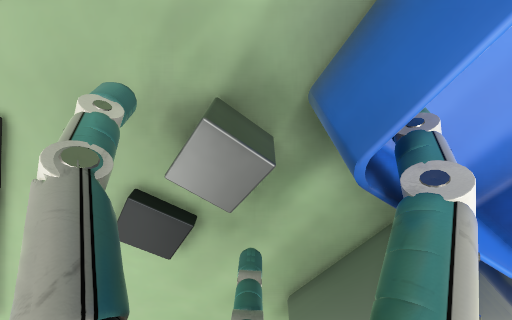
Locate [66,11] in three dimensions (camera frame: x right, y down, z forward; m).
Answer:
(-0.108, -0.084, 0.125)

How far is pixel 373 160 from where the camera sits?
10.6cm

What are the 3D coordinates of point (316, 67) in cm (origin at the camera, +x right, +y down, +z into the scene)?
(3.8, -5.7, 13.7)

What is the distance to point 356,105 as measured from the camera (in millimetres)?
82

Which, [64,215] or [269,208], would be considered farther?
[269,208]

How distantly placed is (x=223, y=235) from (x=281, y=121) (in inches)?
5.16

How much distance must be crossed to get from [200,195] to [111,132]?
6.9 centimetres

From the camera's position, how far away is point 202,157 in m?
0.126

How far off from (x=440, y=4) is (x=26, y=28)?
0.672 feet

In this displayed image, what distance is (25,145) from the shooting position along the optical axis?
172 millimetres

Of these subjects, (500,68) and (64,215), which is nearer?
(64,215)

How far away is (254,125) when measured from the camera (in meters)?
0.152

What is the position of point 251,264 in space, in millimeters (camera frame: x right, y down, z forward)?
(-3, 76, 161)

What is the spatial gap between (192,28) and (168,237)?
0.171 meters

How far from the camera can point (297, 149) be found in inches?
6.57

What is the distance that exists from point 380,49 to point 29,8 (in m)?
0.186

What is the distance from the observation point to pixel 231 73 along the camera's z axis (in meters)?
0.140

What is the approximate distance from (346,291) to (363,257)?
3.5cm

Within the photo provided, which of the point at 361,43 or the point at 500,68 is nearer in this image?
the point at 361,43

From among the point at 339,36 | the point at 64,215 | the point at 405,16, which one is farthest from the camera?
the point at 339,36

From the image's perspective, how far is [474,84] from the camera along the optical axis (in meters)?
0.136

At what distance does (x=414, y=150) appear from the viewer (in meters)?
0.078

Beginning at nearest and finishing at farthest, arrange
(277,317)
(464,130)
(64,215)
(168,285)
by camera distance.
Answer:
(64,215)
(464,130)
(168,285)
(277,317)
